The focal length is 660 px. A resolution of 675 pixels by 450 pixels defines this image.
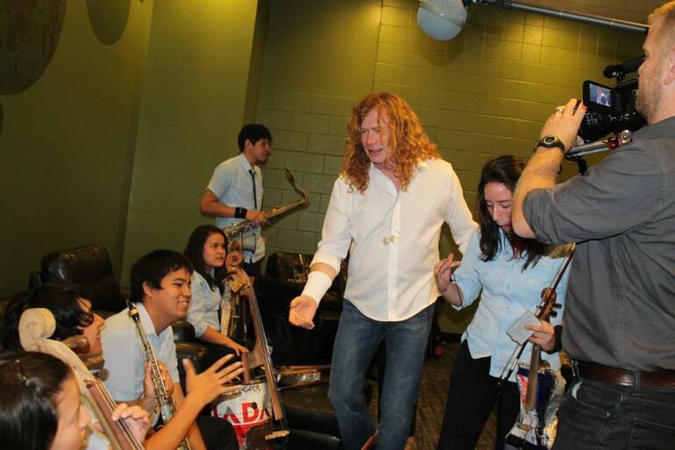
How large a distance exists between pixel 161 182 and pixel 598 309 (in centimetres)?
475

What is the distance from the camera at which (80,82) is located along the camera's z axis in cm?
410

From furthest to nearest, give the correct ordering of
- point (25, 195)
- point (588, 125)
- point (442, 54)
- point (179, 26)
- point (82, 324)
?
point (442, 54)
point (179, 26)
point (25, 195)
point (82, 324)
point (588, 125)

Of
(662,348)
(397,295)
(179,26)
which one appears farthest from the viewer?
(179,26)

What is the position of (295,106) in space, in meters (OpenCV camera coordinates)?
(-0.42, -1.20, 6.64)

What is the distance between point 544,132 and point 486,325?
87 cm

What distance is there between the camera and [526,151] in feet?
22.5

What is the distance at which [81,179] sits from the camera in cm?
429

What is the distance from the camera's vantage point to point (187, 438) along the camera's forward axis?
2.23m

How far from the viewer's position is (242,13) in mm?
5719

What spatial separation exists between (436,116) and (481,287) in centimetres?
449

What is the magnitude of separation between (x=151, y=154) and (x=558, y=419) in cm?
475

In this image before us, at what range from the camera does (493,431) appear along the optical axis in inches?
159

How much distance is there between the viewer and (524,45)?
6.79 metres

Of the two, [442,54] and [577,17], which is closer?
[577,17]

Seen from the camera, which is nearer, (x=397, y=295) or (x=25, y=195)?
(x=397, y=295)

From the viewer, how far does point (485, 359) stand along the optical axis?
7.59ft

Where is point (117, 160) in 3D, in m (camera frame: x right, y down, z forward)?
(-1.72, -0.50, 5.11)

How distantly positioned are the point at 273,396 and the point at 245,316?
4.59ft

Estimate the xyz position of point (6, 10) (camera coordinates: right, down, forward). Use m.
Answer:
(-1.56, -1.01, 3.09)

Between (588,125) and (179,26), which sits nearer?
(588,125)

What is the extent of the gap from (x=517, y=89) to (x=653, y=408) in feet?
19.1

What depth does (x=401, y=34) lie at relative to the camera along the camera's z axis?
22.0 feet
